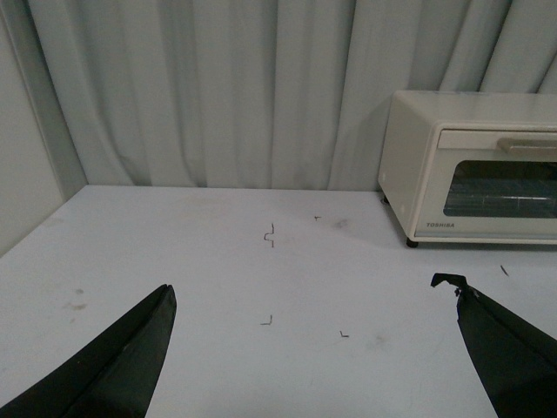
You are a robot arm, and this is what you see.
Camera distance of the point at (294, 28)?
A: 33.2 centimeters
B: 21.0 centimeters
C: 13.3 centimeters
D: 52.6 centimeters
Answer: D
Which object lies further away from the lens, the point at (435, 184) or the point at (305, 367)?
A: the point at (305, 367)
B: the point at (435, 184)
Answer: B
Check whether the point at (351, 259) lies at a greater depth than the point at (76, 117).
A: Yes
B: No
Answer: B
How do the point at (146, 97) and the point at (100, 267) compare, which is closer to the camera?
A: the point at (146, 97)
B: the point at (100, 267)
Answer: B
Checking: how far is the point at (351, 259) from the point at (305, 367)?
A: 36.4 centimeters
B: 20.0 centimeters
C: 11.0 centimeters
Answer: B
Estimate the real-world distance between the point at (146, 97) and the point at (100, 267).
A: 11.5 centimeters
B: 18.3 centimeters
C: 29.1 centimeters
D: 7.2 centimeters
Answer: C
